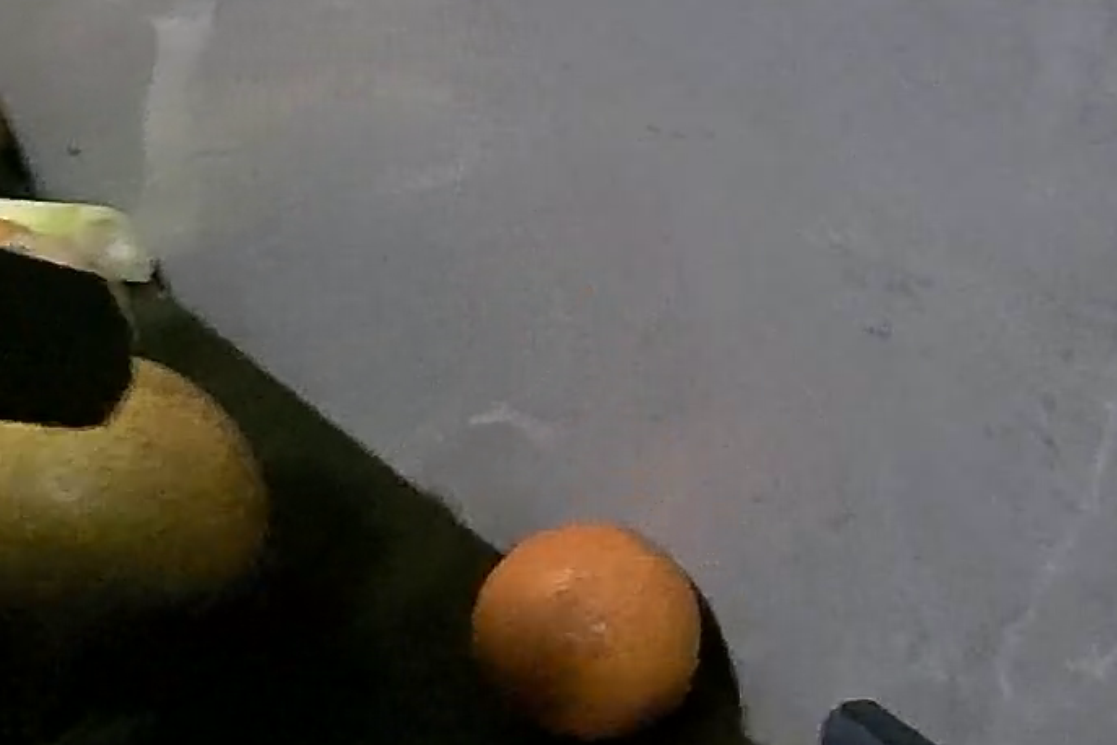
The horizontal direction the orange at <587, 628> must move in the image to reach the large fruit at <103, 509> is left.
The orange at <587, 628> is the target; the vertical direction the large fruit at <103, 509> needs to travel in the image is down.
